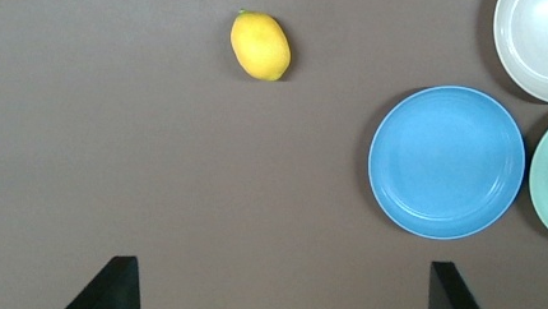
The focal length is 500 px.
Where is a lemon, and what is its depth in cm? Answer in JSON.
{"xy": [259, 42], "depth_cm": 55.7}
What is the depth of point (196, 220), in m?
0.655
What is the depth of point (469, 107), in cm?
62.9
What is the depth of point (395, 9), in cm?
62.1
